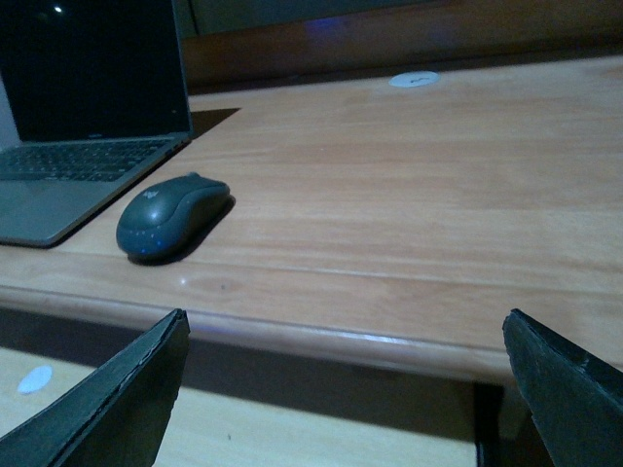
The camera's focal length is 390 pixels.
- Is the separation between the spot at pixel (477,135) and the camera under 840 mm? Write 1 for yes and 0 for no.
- 1
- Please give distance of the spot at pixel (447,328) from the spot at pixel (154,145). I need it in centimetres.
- about 39.8 cm
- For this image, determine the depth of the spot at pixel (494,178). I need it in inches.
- about 11.9 in
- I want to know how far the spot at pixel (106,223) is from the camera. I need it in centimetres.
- about 33.3 cm
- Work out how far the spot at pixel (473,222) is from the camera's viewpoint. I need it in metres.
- about 0.261 m
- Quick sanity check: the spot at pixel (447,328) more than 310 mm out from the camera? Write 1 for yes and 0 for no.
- 0
